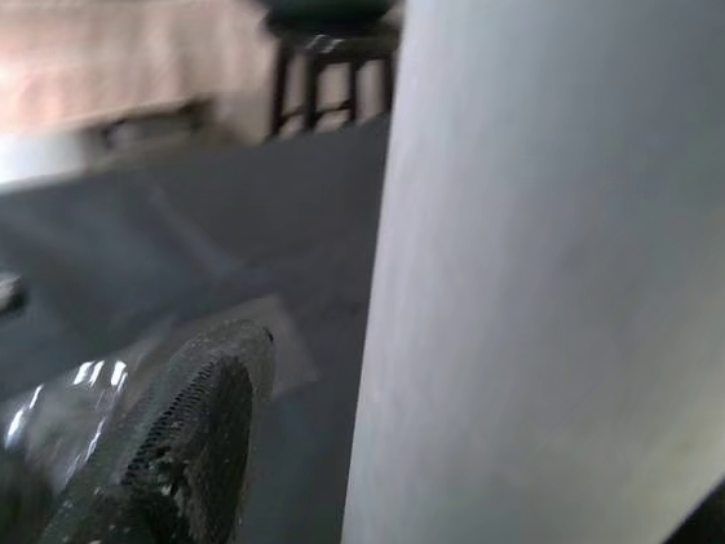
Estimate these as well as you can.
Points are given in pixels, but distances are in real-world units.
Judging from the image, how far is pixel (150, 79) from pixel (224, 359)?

34.9 in

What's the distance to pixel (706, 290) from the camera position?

1.8 in

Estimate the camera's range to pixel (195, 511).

2.5 in

